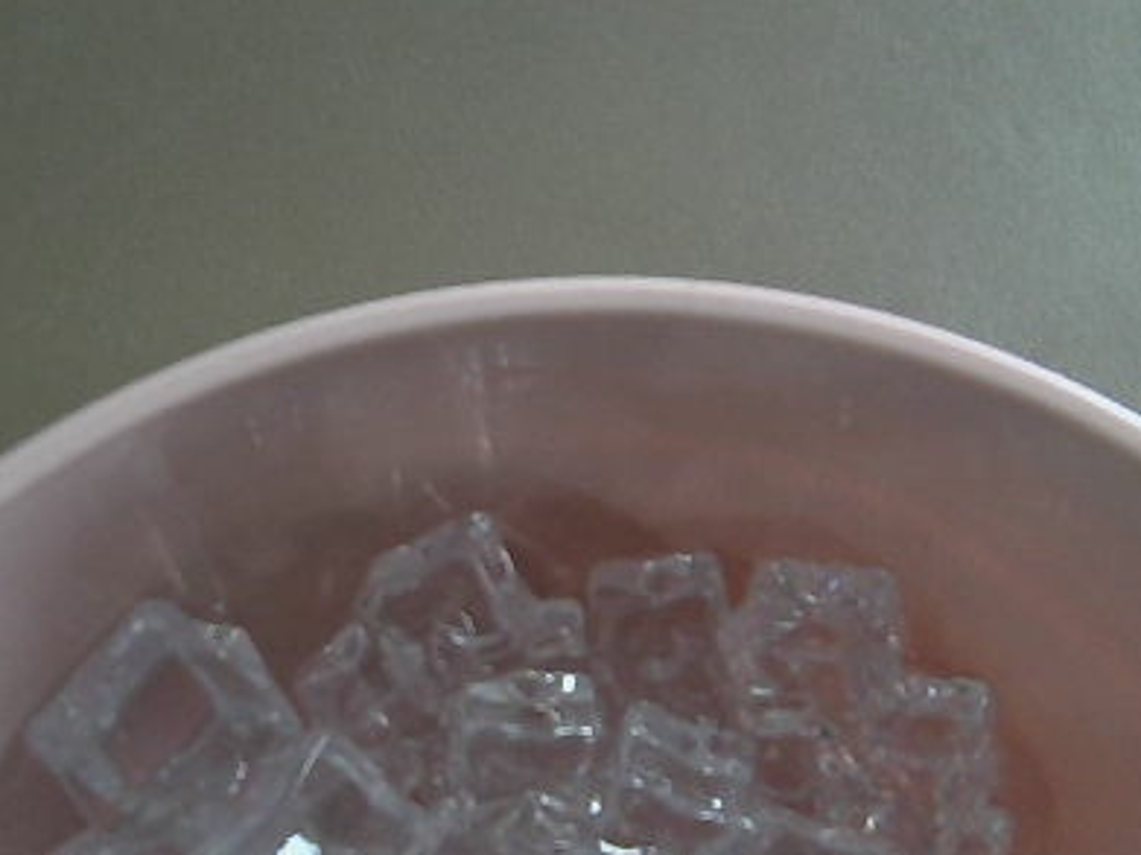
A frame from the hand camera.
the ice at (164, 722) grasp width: 3.1 cm.
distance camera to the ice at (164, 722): 17.9 cm.
